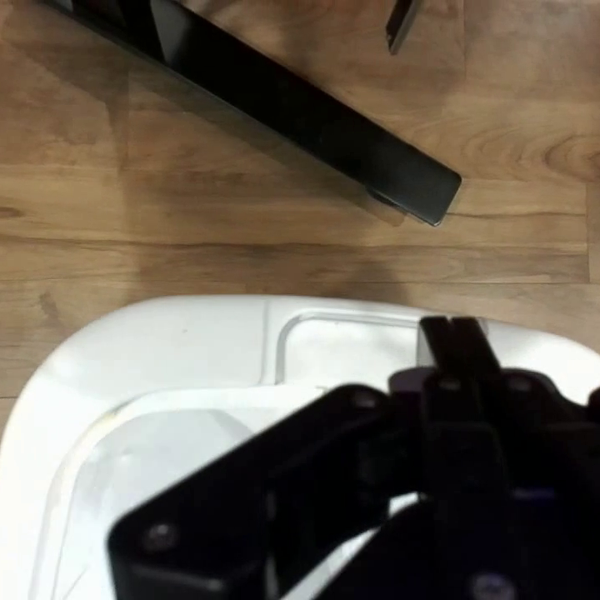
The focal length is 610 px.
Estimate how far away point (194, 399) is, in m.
0.25
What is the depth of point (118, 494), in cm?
24.6
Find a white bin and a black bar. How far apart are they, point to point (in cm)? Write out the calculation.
White bin: pixel (166, 342), depth: about 25.6 cm
Black bar: pixel (324, 126), depth: about 78.3 cm
Offset in the image plane: about 24.7 cm
Depth offset = 78.3 - 25.6 = 52.7 cm
Distance = sqrt(offset in the image plane^2 + depth offset^2) = sqrt(24.7^2 + 52.7^2) = 58.2 cm
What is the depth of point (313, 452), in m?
0.10
